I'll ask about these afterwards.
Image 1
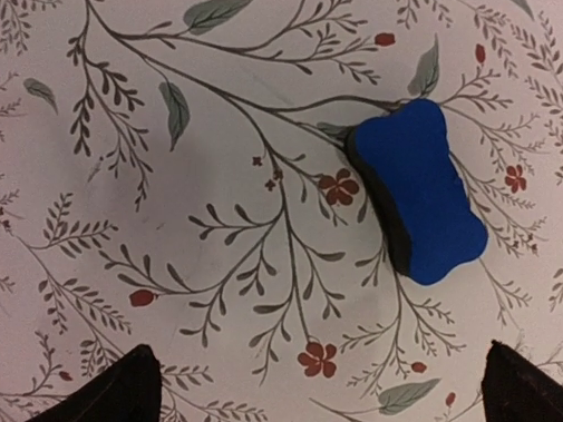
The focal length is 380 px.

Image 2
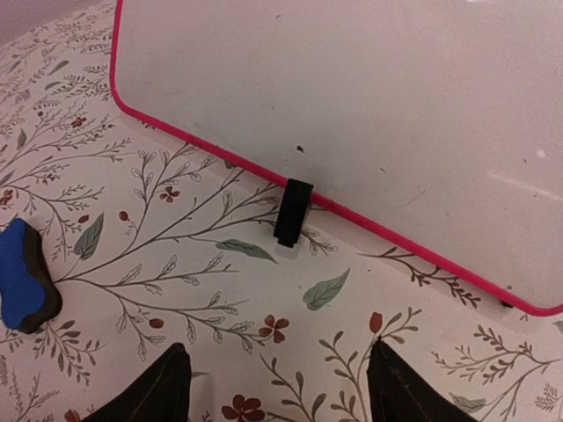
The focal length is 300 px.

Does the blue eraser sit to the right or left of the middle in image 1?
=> Right
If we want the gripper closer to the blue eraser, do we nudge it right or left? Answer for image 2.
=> Left
